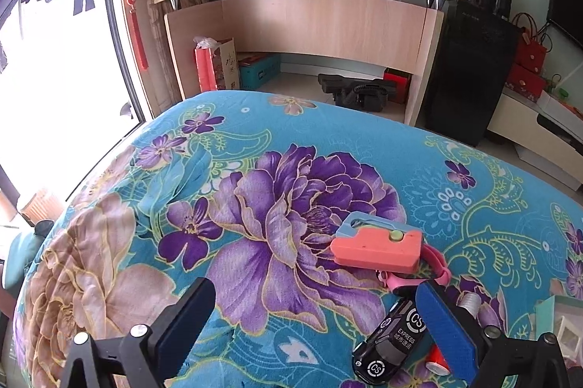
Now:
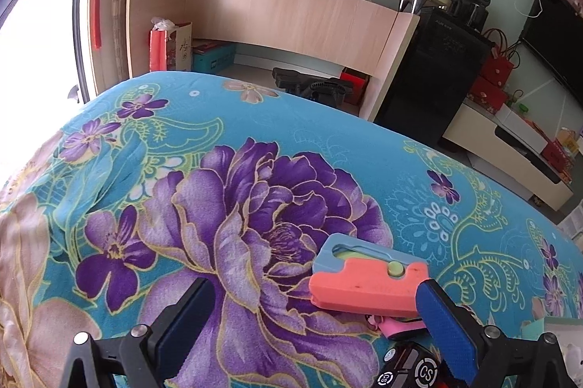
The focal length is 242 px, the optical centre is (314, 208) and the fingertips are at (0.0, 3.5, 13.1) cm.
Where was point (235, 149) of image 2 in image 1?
[282, 153]
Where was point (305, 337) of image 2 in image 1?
[328, 287]
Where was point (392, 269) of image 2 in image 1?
[393, 235]
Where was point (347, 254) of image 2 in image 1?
[362, 225]
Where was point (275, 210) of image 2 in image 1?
[312, 196]
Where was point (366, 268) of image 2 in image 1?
[373, 234]
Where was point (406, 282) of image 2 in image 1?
[402, 244]
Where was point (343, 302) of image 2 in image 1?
[354, 258]
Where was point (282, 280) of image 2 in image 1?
[314, 245]
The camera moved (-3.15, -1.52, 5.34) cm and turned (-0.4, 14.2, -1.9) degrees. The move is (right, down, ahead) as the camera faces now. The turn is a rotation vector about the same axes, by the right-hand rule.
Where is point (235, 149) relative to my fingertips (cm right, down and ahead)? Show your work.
In image 1: (282, 153)
Lens distortion: too large to triangulate
Depth ≈ 20.6 cm
Right of the camera ≈ -7.1 cm
Down from the camera ≈ -5.3 cm
Offset = (right, down, depth) - fingertips = (-7.1, -5.3, 20.6) - (0.0, 3.5, 13.1) = (-7.1, -8.8, 7.5) cm
Between the fingers? no
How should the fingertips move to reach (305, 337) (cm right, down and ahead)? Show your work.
In image 1: (328, 287)
Lens distortion: too large to triangulate
Depth ≈ 12.7 cm
Right of the camera ≈ -0.5 cm
Down from the camera ≈ 7.5 cm
Offset = (right, down, depth) - fingertips = (-0.5, 7.5, 12.7) - (0.0, 3.5, 13.1) = (-0.5, 4.0, -0.4) cm
Between the fingers? no
